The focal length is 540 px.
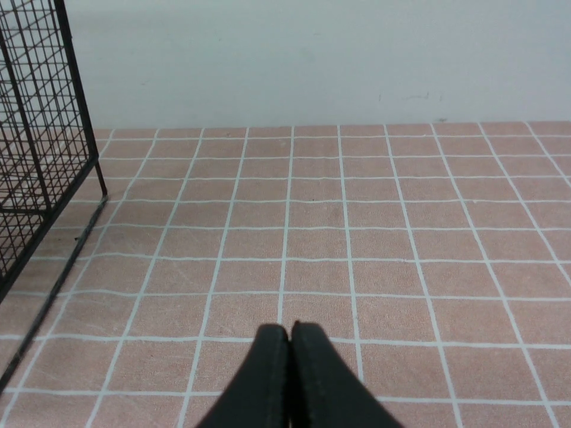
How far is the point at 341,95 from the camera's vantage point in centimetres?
59.5

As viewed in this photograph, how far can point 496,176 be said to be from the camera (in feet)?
1.713

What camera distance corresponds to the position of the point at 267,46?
563 mm

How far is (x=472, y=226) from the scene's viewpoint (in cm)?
45.6

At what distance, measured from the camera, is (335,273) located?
40.9cm

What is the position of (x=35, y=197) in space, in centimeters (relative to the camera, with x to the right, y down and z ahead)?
(-19.7, -1.3, 42.2)

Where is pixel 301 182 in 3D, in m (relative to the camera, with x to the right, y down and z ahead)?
(0.016, -0.030, 0.520)

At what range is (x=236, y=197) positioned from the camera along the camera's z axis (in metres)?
0.499

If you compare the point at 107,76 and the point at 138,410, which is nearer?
the point at 138,410

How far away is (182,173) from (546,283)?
335 millimetres

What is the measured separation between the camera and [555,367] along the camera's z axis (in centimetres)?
33.4

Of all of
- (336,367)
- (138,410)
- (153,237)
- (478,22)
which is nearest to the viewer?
(336,367)

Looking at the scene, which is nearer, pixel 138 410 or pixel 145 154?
pixel 138 410

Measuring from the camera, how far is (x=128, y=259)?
0.425 m

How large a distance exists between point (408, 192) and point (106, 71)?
1.122 feet

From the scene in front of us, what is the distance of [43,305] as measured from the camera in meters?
0.383

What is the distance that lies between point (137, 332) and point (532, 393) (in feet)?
0.816

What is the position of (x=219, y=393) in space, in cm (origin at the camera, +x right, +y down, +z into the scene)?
(-3.9, 10.7, 32.0)

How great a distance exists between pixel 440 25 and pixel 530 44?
0.097 metres

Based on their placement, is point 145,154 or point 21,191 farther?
point 145,154

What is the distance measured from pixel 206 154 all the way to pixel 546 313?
35.2 cm

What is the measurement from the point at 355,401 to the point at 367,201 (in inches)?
16.43

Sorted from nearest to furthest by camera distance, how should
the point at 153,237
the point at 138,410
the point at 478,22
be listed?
the point at 138,410, the point at 153,237, the point at 478,22
